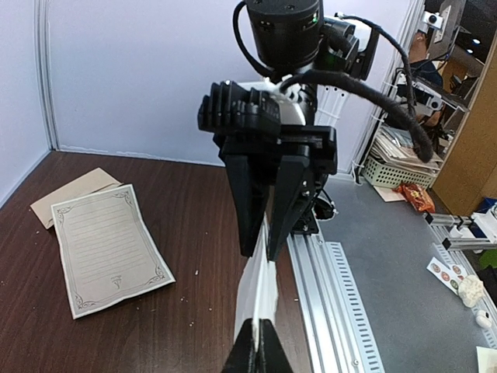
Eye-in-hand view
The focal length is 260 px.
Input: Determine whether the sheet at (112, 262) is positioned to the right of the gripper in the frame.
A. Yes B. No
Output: B
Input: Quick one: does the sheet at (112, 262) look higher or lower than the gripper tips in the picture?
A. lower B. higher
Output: B
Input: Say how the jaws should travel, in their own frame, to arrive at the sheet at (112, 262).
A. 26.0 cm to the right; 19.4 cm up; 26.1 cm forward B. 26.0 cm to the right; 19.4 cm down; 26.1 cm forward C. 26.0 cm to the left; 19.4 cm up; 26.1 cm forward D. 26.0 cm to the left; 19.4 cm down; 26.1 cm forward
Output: D
